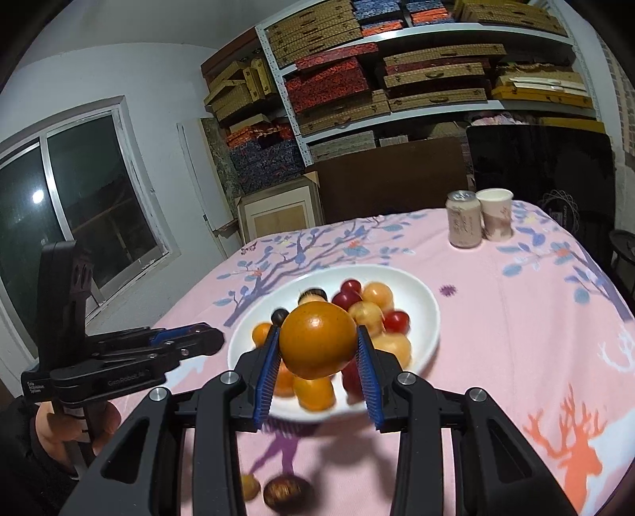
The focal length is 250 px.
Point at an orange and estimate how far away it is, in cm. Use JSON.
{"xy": [318, 334], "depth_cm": 10.4}
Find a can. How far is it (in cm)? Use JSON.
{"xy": [464, 206], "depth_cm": 34.4}
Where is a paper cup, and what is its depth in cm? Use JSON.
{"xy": [495, 199], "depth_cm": 32.1}
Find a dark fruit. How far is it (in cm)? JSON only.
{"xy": [345, 300], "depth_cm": 29.7}
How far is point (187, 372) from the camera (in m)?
0.308
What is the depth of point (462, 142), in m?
0.940
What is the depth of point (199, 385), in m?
0.282
